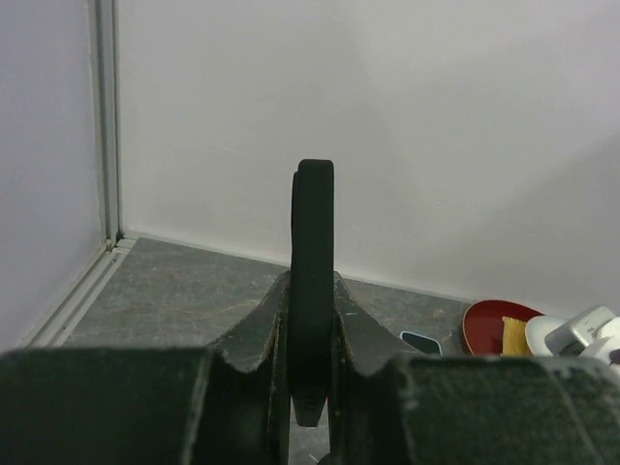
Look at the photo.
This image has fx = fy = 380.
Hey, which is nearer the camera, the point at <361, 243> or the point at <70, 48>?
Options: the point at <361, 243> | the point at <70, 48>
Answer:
the point at <70, 48>
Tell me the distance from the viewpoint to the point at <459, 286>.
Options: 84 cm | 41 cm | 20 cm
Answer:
84 cm
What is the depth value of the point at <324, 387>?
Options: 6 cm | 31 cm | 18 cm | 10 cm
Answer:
10 cm
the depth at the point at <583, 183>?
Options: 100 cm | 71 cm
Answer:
71 cm
